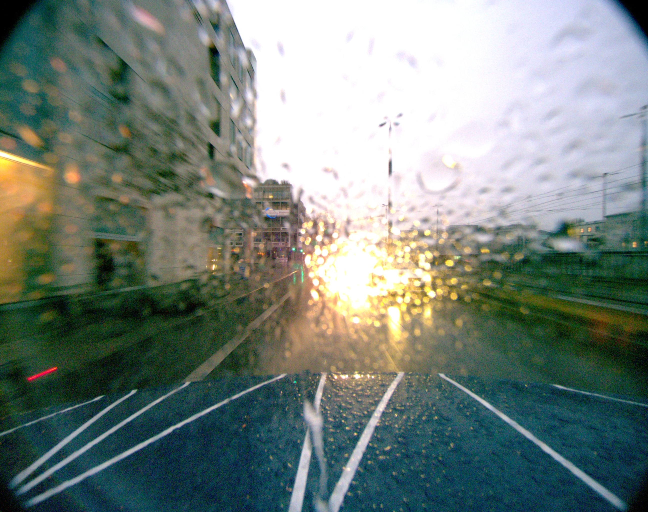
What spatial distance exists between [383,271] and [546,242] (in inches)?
3232

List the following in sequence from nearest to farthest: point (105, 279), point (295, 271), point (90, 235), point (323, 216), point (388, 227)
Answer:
point (90, 235), point (105, 279), point (388, 227), point (295, 271), point (323, 216)

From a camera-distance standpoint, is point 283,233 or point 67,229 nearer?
point 67,229

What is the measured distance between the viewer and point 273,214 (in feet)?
197

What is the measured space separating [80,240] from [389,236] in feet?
67.2

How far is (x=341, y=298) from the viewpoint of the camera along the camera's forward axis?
361 inches

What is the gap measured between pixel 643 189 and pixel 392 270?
93.4 feet

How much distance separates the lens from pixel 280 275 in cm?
1974

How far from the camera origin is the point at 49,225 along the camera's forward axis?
22.1 feet

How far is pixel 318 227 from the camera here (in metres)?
69.5

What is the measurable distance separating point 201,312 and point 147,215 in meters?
6.15

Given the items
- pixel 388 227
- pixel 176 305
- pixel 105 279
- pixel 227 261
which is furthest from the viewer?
pixel 388 227

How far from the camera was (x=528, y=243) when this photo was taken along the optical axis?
2225 inches

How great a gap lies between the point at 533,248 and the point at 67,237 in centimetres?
7642

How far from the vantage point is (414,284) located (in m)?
9.45

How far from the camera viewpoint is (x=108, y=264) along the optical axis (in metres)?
12.1

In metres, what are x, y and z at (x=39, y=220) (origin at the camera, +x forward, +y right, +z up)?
(6.69, -8.39, 1.12)

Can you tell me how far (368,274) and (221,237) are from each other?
11199mm

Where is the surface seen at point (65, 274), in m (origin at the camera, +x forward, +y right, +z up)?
(6.98, -7.97, -0.48)

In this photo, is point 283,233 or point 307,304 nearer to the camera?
point 307,304

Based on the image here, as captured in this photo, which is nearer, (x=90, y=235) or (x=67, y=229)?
(x=67, y=229)

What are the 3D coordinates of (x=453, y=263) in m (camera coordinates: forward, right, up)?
(9.60, 5.40, -0.19)

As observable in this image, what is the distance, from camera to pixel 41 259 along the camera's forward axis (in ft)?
22.1
